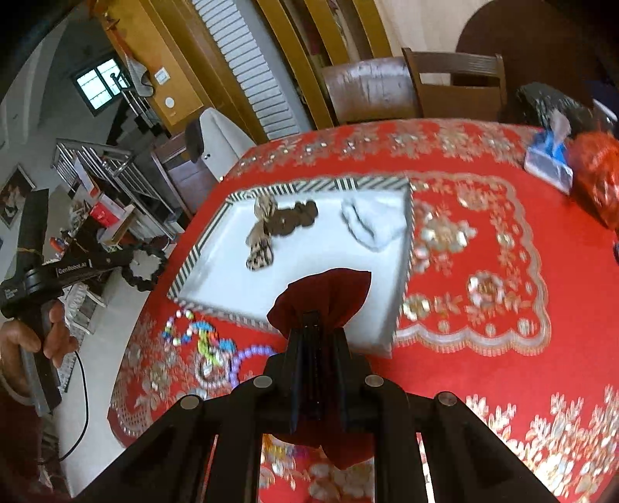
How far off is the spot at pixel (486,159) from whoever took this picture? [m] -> 0.311 m
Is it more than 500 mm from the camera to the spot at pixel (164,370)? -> no
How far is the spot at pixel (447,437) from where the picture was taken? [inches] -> 2.0 in
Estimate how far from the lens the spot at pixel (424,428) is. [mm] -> 62 mm
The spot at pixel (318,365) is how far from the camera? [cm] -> 10.6 cm
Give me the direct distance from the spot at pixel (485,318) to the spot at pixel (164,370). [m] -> 0.425 m
